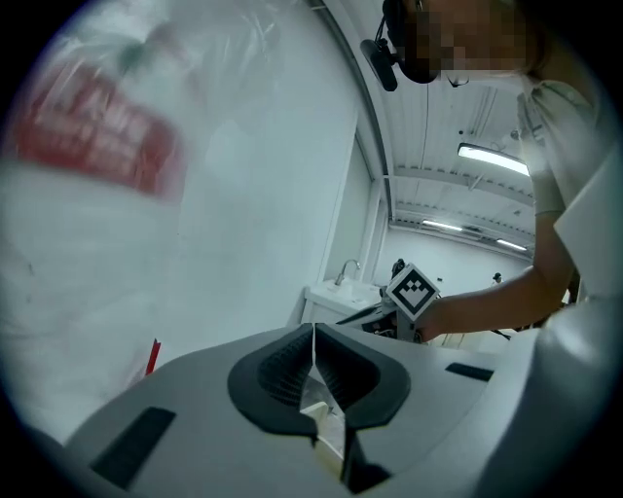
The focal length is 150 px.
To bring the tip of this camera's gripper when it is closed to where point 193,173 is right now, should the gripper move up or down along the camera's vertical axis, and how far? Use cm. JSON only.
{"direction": "up", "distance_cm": 26.4}

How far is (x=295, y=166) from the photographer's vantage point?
66.6 centimetres

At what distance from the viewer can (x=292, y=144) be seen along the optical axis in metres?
0.610

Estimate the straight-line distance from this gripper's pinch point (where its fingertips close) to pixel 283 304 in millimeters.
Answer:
746

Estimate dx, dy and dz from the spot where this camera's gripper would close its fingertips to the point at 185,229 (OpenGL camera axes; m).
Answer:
(-0.366, 0.106, -0.227)

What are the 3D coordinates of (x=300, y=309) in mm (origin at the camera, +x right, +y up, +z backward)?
(-74, -425, -945)

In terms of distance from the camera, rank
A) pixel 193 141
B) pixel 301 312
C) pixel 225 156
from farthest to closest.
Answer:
1. pixel 301 312
2. pixel 225 156
3. pixel 193 141

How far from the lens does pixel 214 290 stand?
0.441 m

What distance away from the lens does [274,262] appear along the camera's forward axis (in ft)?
2.209

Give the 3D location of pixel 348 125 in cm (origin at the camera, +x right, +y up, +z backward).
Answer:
(35.0, 113.1, -109.5)

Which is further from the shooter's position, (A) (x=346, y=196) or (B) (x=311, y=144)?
(A) (x=346, y=196)

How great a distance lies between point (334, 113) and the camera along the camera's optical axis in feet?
2.775

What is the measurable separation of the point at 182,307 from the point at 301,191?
72.1 cm

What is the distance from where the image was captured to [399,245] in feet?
18.210

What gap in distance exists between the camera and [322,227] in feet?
3.314

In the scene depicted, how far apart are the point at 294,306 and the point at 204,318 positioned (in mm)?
551

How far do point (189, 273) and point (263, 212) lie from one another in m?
0.351

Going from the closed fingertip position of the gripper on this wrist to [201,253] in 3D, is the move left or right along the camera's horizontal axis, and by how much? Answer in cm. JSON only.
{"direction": "left", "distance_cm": 34.8}

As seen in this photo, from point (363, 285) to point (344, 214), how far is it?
3.259 feet

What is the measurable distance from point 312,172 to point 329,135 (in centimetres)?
35.8

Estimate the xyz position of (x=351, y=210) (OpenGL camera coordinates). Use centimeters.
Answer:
(64.7, 59.1, -223.1)

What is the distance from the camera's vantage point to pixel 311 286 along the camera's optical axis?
99.6 cm

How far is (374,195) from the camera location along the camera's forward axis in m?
3.085

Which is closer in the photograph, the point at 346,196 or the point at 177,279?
the point at 177,279

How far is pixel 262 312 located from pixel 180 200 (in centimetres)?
57.3

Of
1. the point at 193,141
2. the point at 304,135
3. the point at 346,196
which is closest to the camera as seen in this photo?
the point at 193,141
